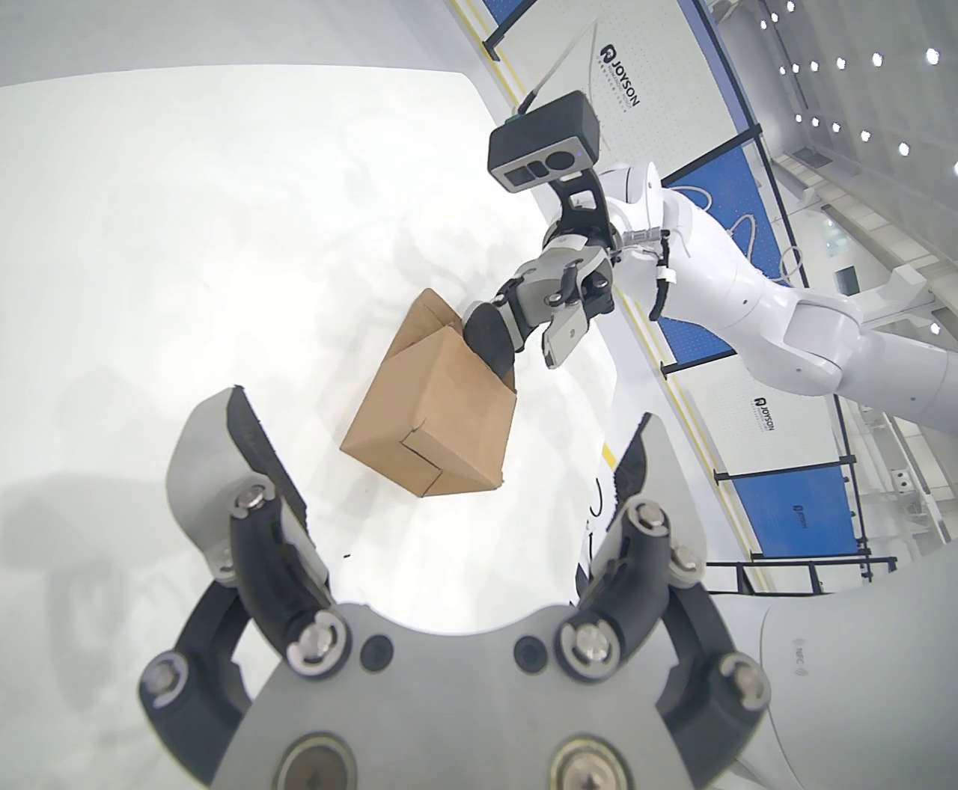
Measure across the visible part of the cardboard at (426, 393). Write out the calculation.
True size: about 10.9 cm
Endpoints: (378, 369), (508, 435)
Size in pixels = sqrt((508 - 378)^2 + (435 - 369)^2) = 146 px
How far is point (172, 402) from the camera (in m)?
0.18
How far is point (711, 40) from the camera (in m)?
1.82
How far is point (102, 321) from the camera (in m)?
0.17
